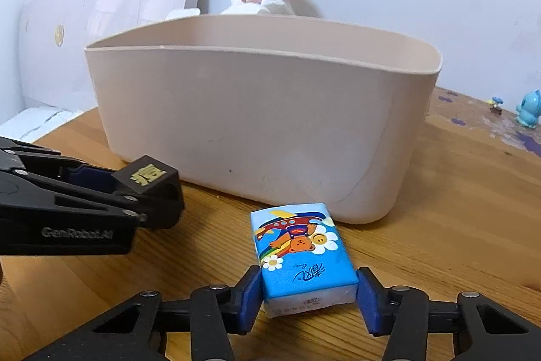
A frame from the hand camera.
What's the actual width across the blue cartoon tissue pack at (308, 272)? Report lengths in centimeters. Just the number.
4.0

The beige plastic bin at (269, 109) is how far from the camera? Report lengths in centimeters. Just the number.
17.5

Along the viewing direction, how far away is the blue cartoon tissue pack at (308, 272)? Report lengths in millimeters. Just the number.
137

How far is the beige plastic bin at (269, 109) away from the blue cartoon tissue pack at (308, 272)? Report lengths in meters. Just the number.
0.095

